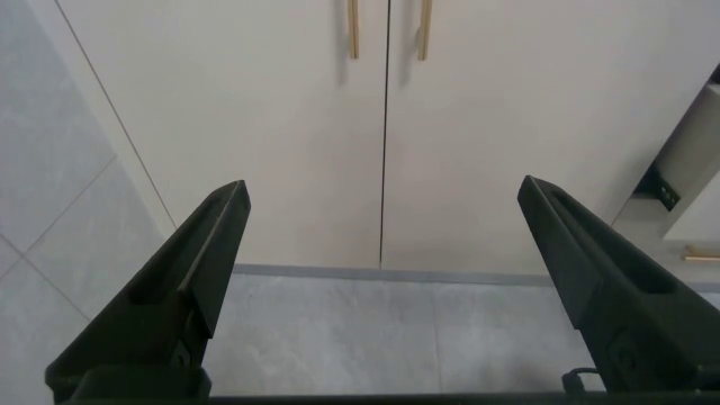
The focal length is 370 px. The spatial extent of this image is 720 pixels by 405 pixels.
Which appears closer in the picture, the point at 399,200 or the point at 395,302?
the point at 399,200

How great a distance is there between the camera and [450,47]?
0.437m

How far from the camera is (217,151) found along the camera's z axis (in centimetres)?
56.1

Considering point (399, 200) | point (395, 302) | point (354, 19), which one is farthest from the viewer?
point (395, 302)

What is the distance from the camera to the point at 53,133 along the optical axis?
47.0 cm

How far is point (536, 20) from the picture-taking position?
0.411 m

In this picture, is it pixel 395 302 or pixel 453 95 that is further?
pixel 395 302

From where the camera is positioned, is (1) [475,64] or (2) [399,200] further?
(2) [399,200]

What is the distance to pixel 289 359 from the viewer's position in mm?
719

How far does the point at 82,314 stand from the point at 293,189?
0.357 metres

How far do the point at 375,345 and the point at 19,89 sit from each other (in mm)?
676

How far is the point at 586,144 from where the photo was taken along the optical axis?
51.8cm

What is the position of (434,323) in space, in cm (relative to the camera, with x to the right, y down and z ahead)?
(16.4, 23.7, 76.5)

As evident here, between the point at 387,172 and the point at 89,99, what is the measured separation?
1.452 feet

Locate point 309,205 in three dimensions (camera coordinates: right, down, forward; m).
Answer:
(-0.080, -0.009, 0.631)

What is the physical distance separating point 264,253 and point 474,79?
49.1cm

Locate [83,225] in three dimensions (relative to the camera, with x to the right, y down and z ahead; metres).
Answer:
(-0.394, 0.021, 0.523)

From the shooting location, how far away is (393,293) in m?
0.822

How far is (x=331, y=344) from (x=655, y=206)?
2.050 ft

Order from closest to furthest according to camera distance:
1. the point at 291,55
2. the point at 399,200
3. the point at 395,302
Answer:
the point at 291,55 → the point at 399,200 → the point at 395,302

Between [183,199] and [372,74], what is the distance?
393mm

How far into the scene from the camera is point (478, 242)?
673 millimetres

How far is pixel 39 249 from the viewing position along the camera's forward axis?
0.461m
